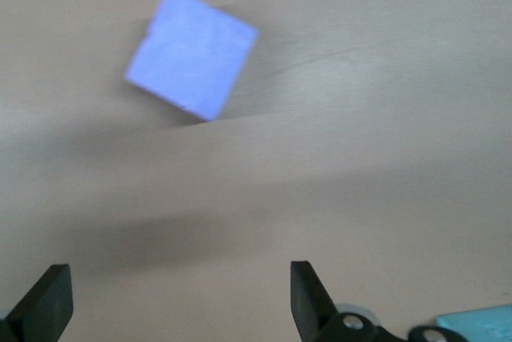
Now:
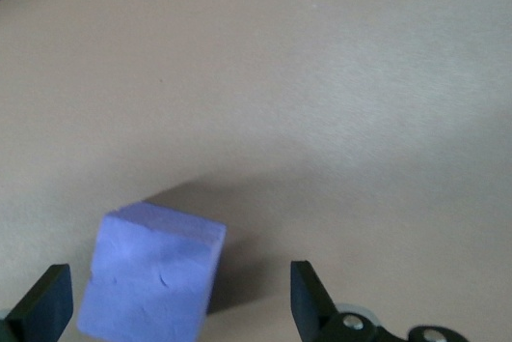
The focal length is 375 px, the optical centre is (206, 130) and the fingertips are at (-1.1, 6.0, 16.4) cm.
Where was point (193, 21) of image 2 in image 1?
out of view
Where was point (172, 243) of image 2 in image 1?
[222, 23]
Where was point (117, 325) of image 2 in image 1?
[161, 80]
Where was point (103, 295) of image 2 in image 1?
[155, 54]
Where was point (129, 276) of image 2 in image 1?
[180, 43]
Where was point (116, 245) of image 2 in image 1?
[174, 15]
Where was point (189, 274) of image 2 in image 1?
[229, 50]
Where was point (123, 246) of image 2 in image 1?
[181, 17]
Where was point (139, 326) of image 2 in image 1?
[181, 83]
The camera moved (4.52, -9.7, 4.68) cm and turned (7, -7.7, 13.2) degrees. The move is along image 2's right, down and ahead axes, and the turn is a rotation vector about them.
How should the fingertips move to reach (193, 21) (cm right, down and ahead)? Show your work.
Same point in image 1: out of view, so can't triangulate
Estimated depth ≈ 24.2 cm
Right of the camera = (x − centre x) × depth / focal length = (193 − 206) × 24.2 / 375 = -0.8 cm
Down from the camera = (y − centre y) × depth / focal length = (21 − 130) × 24.2 / 375 = -7.0 cm
From the fingertips = (right, down, depth) − fingertips = (-0.8, -7.0, 24.2) − (-1.1, 6.0, 16.4) = (0.3, -13.0, 7.8) cm
Between the fingers? no
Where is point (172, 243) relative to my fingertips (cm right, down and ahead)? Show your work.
Same point in image 1: (222, 23)
Lens distortion: small
With the camera's turn undone = (222, 23) rotated by (-7, 7.7, -13.2) degrees = (252, 63)
Parallax in y = 63 − 243 = -180 px
Pixels from centre = 63 − 130 = -67 px
Depth = (focal length × move down − pixels from centre × move ahead) / parallax = (375 × (-9.7) − (-67) × 4.68) / (-180) = (-3637.5 − (-313.56)) / (-180) = -3323.94 / (-180) = 18.5 cm
Right of the camera = (x − centre x) × depth / focal length = (172 − 206) × 18.5 / 375 = -1.7 cm
Down from the camera = (y − centre y) × depth / focal length = (243 − 130) × 18.5 / 375 = 5.6 cm
From the fingertips = (right, down, depth) − fingertips = (-1.7, 5.6, 18.5) − (-1.1, 6.0, 16.4) = (-0.6, -0.4, 2.1) cm
Between the fingers? no
